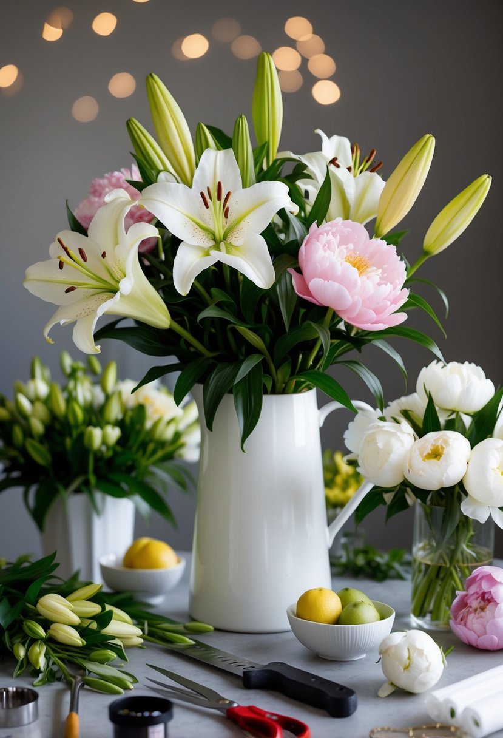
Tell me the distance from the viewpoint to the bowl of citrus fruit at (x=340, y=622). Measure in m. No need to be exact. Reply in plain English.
Somewhere near 1.3m.

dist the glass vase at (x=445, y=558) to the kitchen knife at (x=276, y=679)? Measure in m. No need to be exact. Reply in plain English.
About 0.3m, straight-line.

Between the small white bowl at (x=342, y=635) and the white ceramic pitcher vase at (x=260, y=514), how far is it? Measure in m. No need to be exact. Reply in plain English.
0.2m

